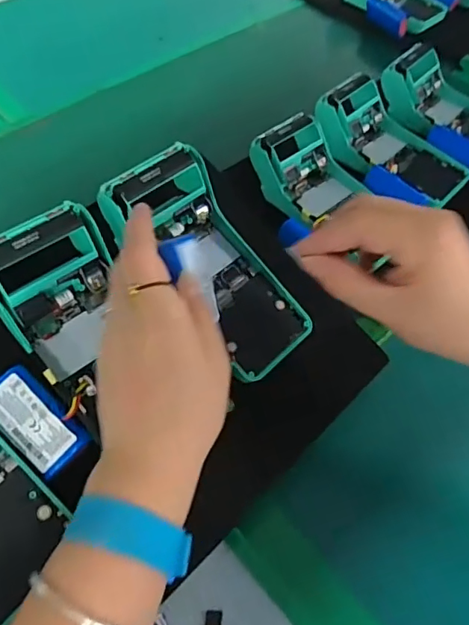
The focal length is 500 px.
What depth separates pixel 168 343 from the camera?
0.257 m

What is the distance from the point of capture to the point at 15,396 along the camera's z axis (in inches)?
12.13

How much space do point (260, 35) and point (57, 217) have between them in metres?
0.554

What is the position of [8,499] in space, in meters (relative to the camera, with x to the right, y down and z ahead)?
(-0.130, 0.108, 0.295)

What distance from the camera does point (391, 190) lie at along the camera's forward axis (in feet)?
1.613

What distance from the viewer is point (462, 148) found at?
1.772ft

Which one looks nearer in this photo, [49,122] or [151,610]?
[151,610]

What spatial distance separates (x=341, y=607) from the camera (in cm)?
34.3

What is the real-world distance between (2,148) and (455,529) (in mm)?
616

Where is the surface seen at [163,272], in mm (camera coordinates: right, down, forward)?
(-38, -21, 269)

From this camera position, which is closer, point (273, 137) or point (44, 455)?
point (44, 455)

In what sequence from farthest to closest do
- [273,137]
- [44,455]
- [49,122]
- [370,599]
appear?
[49,122]
[273,137]
[370,599]
[44,455]

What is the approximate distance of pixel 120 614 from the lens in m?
0.221

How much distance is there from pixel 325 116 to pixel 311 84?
0.946ft

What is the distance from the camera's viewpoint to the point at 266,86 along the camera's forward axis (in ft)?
2.459

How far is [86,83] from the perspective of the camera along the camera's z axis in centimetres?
67.3

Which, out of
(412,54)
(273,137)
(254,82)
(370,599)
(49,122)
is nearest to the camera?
(370,599)

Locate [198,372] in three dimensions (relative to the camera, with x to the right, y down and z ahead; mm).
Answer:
(-19, 31, 264)

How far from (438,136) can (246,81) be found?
316mm

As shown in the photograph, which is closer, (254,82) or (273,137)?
(273,137)

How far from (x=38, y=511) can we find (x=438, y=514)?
298mm

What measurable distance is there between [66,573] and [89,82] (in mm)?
629

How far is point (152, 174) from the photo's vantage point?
336mm
